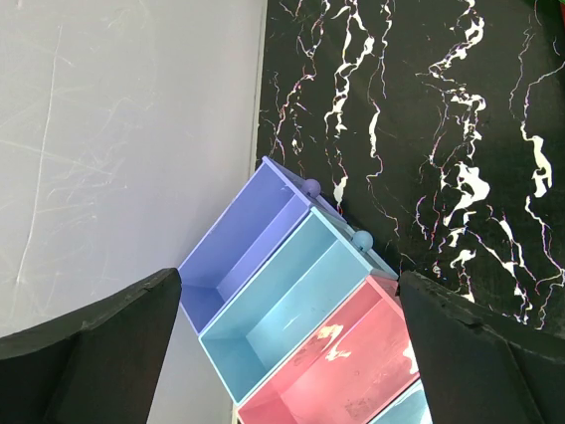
Tell me the distance between the spot at (113,377) and the spot at (369,67). (Unit: inches) -> Approximately 15.7 inches
Between the spot at (459,215) and the spot at (218,178), what's the distance (inches)? -> Approximately 10.4 inches
Range to the spot at (125,334) (inches)? -> Approximately 4.0 inches
Could you check if the spot at (292,130) is closer to the camera than 12 inches? -> No
What's the depth to the spot at (459,215) (inches)? -> Approximately 13.1 inches
From where this photo was taken, how far away is the spot at (113,377) (inches)? -> Approximately 3.7 inches
With the spot at (553,397) as zero, what's the depth of the spot at (369,67) (inches)? -> Approximately 13.9 inches
What's the camera's distance to the spot at (218,178) (inches)? -> Approximately 18.0 inches
